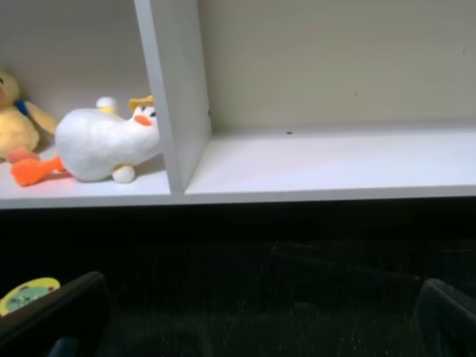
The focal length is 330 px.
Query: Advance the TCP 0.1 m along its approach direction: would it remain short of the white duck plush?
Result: yes
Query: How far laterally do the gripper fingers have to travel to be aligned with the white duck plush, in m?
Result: left by 0.163 m
